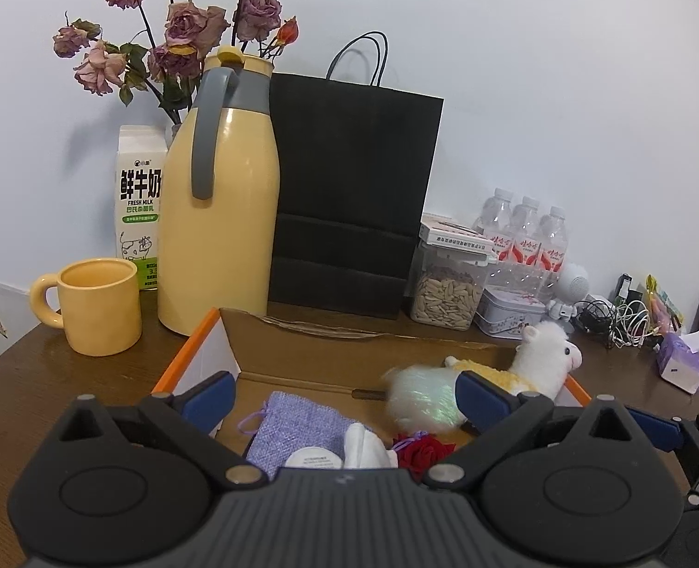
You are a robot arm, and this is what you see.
Of pixel (125, 308) and pixel (293, 142), the lower depth value goes to pixel (125, 308).
Comparing how far pixel (237, 467) and pixel (505, 313) are from the camera, the nearer is pixel (237, 467).
The z-distance from the camera to pixel (183, 401) is 9.8 centimeters.
The distance from the camera to pixel (430, 319) is 50.9 centimeters.
In camera coordinates, pixel (353, 73) has a depth of 49.8 centimeters.
